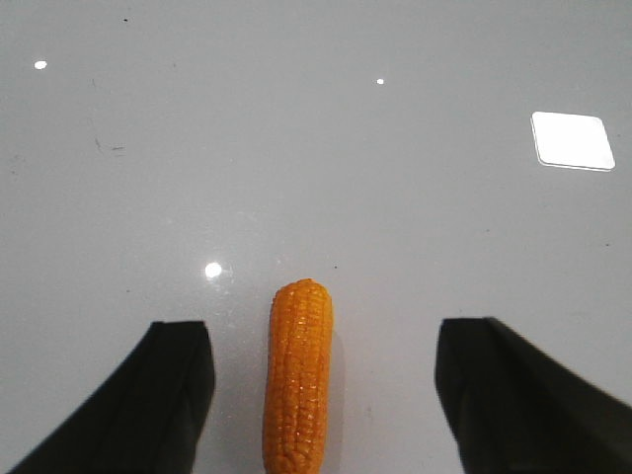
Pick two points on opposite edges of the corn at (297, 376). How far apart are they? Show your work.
Real size ≈ 3.8 cm
Edges: (268, 375), (328, 379)
Size in pixels = √((328 − 268)² + (379 − 375)²) = 60 px
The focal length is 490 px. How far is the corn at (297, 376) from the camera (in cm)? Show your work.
Distance from the camera = focal length × real size / size in pixels = 490 × 3.8 / 60 = 31.0 cm
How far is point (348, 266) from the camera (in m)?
0.395
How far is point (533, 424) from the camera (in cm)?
8.1
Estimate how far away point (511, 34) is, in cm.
59.0
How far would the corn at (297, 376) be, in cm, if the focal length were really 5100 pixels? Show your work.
Distance from the camera = focal length × real size / size in pixels = 5100 × 3.8 / 60 = 323.0 cm
